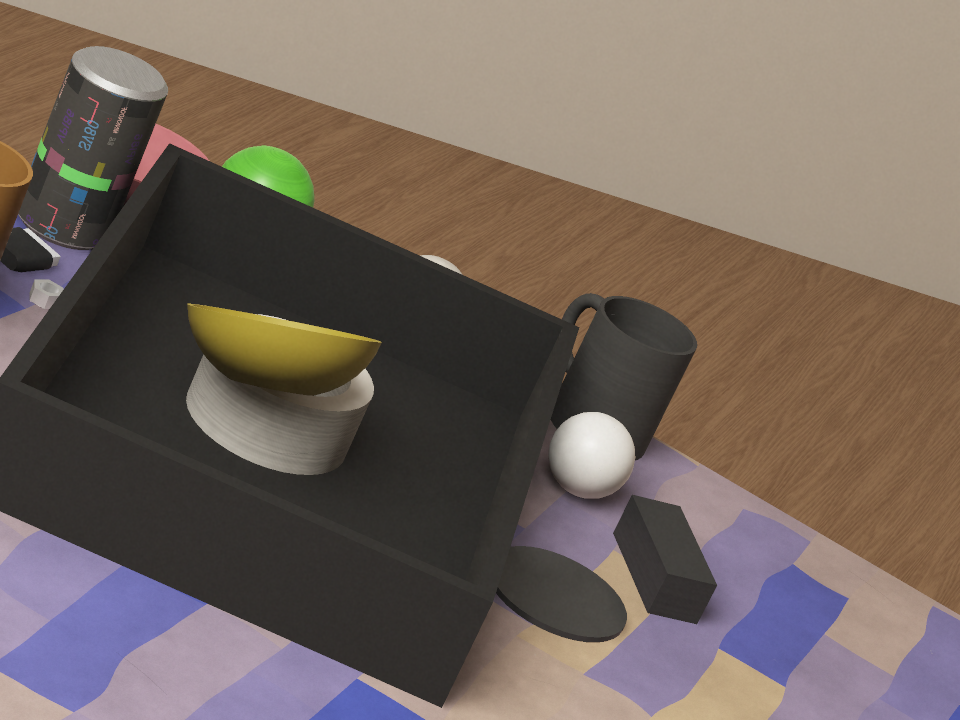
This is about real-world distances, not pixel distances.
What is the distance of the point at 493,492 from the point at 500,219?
9.027ft

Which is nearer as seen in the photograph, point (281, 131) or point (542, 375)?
point (542, 375)

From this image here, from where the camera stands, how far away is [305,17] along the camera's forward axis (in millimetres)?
4802

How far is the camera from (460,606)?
176.2cm

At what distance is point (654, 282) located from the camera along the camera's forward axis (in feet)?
15.725

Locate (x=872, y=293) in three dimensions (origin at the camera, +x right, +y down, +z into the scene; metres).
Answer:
(0.633, -0.107, 5.111)

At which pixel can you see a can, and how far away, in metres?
[92, 146], 2.055 metres

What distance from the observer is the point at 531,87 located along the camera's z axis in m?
4.913

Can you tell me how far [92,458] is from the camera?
1.760 m

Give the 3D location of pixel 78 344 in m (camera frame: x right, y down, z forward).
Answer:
(-0.251, -0.010, 1.979)

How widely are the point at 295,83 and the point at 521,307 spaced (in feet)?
9.145

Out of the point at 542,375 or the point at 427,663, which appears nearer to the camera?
the point at 427,663

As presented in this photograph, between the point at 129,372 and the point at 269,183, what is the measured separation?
0.239 m

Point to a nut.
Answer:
(44,293)

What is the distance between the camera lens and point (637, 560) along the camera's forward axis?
201.1cm

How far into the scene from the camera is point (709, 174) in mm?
5034

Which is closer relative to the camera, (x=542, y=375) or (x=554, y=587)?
(x=554, y=587)

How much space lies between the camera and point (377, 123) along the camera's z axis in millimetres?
4897

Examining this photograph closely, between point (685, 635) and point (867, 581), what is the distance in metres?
0.214
